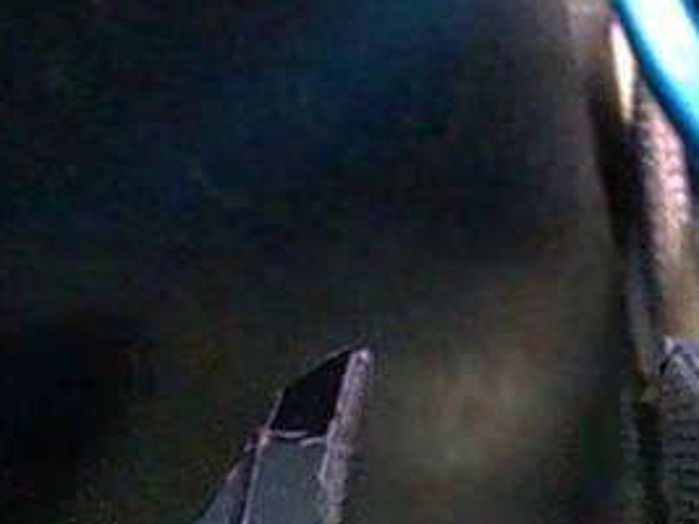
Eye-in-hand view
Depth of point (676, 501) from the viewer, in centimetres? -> approximately 10.5 centimeters
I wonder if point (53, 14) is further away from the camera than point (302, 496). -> yes
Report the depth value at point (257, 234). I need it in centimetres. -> approximately 16.4 centimeters
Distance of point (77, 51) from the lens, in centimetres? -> approximately 12.1 centimeters
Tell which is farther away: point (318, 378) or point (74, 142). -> point (74, 142)
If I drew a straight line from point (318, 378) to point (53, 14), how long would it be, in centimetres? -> approximately 5.0 centimeters
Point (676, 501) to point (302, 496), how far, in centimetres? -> approximately 4.2 centimeters
